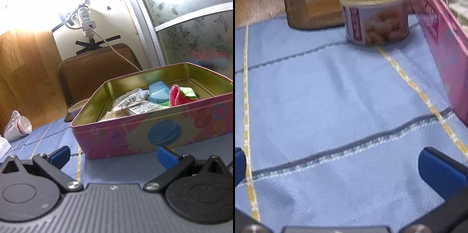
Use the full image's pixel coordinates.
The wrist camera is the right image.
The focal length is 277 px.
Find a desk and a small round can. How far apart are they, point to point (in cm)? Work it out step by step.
Desk: at (322, 98), depth ≈ 25.0 cm
Small round can: at (375, 14), depth ≈ 29.9 cm
Difference across the image ≈ 10.7 cm
Depth difference = 29.9 - 25.0 = 4.9 cm
Distance = sqrt(difference across the image^2 + depth difference^2) = sqrt(10.7^2 + 4.9^2) = 11.8 cm
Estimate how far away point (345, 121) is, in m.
0.223
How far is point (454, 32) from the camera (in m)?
0.200
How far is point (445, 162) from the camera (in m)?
0.112
